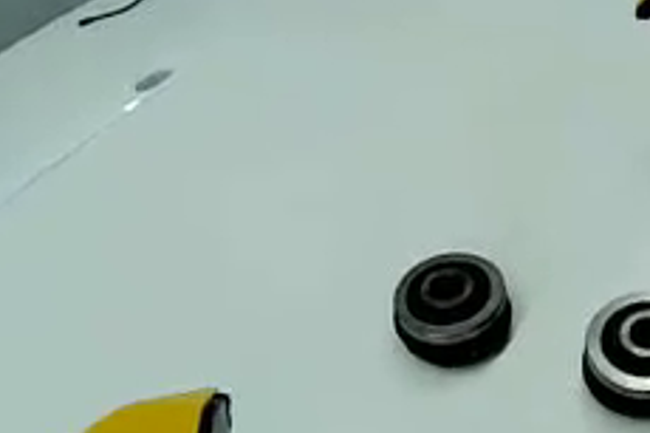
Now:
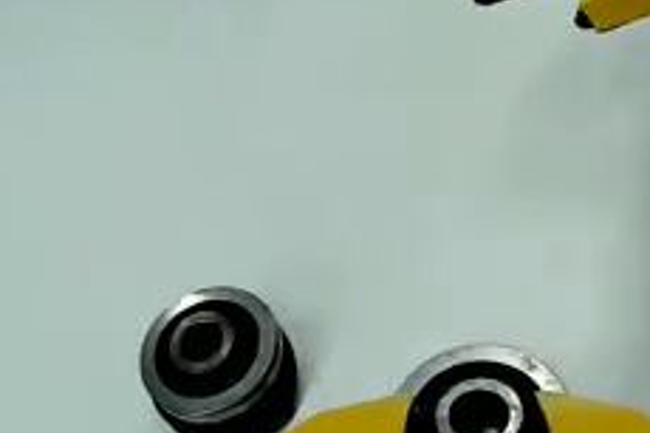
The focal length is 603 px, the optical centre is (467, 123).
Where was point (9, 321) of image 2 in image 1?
[252, 281]
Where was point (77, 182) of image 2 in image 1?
[307, 179]
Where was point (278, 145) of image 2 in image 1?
[485, 157]
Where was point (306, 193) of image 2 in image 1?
[512, 193]
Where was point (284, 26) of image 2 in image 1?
[477, 64]
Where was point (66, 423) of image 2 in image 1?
[312, 353]
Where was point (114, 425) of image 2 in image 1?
[357, 354]
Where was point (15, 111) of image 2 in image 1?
[231, 121]
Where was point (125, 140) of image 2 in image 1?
[348, 148]
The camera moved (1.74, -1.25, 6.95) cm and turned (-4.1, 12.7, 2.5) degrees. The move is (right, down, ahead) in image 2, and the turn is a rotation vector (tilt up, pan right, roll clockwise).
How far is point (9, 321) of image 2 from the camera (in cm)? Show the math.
Same point in image 1: (252, 281)
Lens distortion: too large to triangulate
Estimated depth ≈ 16.6 cm
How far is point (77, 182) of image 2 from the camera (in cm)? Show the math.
Same point in image 1: (307, 179)
Lens distortion: too large to triangulate
Estimated depth ≈ 22.6 cm
